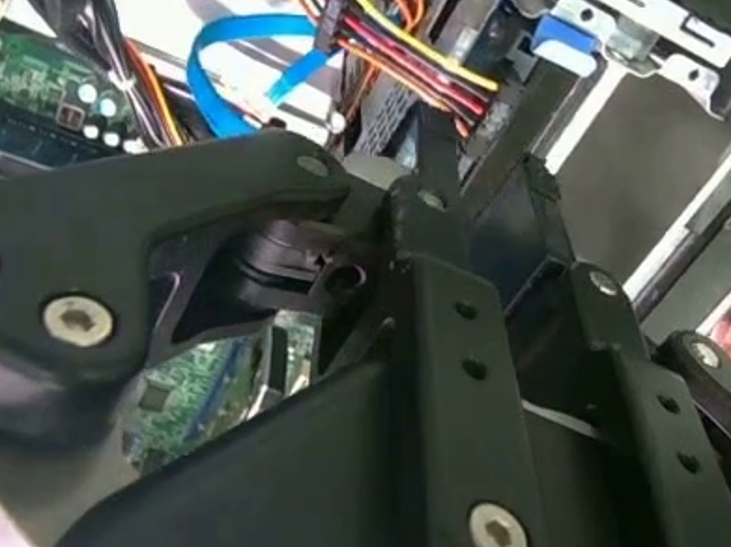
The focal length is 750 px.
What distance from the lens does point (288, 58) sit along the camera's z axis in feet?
1.131

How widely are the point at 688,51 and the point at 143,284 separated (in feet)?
0.532

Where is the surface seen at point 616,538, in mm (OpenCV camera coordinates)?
(26, 28, 79)

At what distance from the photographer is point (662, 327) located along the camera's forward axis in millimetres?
220

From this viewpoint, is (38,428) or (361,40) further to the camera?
(361,40)

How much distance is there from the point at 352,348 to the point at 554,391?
0.099 feet

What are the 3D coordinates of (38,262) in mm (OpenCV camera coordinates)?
(-31, -1, 74)

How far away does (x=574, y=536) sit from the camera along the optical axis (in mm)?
77

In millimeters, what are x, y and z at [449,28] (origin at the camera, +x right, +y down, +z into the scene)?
(24, -70, 206)

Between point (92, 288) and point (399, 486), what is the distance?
35 millimetres

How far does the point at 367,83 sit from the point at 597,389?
0.641 feet

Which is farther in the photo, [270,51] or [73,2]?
[270,51]

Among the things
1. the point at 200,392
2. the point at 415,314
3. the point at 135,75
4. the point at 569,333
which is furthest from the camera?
the point at 200,392

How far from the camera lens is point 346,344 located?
0.366 ft

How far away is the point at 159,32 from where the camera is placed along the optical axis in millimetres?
336

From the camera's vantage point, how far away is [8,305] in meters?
0.068

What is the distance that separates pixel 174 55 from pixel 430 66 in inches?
7.55

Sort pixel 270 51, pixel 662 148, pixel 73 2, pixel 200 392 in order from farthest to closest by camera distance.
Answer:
pixel 200 392
pixel 270 51
pixel 662 148
pixel 73 2

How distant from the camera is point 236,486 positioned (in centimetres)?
6.7

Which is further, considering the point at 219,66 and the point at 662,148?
the point at 219,66

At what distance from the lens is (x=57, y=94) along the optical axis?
0.333m

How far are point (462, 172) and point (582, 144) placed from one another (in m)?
0.123

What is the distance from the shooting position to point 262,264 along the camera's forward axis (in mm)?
106
